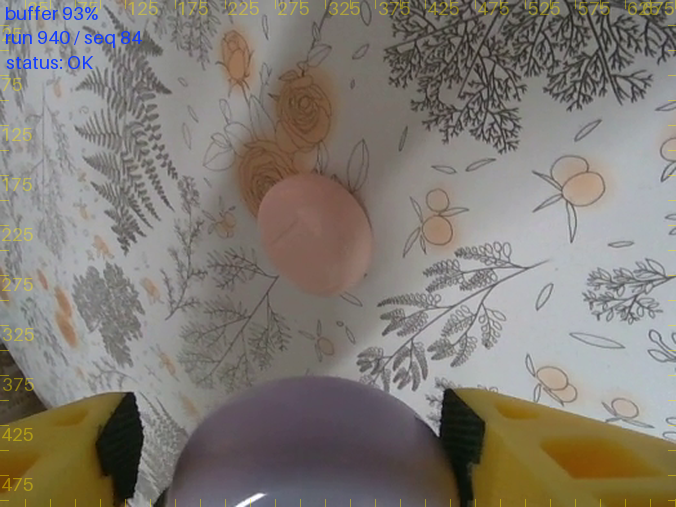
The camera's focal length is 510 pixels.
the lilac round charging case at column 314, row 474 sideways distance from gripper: right: 0.3 centimeters
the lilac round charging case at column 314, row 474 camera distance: 7.4 centimeters
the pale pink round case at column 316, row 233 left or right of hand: right
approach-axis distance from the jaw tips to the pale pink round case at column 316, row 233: 9.4 centimeters
